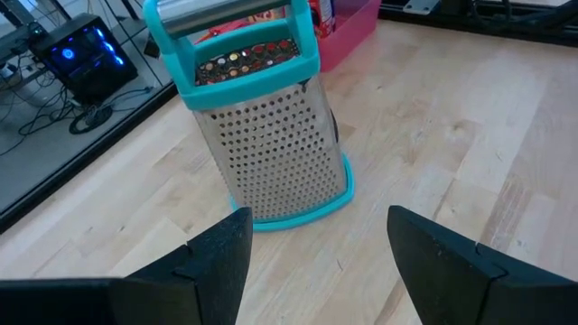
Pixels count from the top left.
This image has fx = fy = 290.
Is the grater at (262,135) within 2.2 centimeters of the gripper's line of approach?
A) Yes
B) No
Answer: B) No
